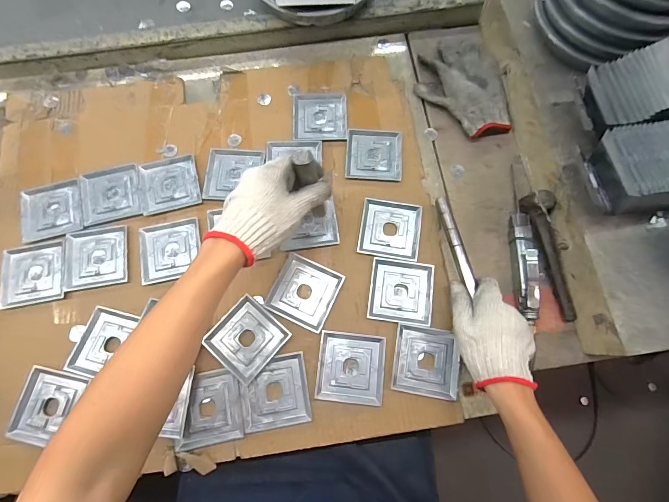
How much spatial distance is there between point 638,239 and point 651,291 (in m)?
0.072

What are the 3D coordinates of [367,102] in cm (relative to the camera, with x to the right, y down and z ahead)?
(5.7, -25.4, 57.9)

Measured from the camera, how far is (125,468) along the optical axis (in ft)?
0.903

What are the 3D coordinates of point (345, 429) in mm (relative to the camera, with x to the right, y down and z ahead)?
(14, 234, 443)

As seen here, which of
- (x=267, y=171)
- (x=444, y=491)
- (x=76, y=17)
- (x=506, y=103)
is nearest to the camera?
(x=267, y=171)

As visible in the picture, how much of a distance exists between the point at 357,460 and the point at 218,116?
574 mm

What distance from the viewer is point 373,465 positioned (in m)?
0.463

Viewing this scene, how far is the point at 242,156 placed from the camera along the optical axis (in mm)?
554

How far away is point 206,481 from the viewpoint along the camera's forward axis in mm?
458

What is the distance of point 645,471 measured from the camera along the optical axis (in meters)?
1.097

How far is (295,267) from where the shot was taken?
505 mm

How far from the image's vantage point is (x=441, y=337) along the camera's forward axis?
46.9cm

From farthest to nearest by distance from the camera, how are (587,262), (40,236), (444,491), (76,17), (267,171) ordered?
(444,491) → (76,17) → (40,236) → (587,262) → (267,171)

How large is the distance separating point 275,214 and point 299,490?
0.350m

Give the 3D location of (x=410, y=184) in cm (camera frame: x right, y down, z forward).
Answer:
(12.1, -10.7, 53.9)

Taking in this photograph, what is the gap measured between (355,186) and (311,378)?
293mm

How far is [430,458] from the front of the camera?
498 mm

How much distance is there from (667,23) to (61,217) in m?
0.880

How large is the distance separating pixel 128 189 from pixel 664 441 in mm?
1644

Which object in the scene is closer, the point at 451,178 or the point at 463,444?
the point at 451,178

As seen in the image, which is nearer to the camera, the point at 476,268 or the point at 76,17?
the point at 476,268

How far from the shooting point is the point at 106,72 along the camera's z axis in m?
0.602

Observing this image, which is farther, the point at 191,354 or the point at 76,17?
the point at 76,17
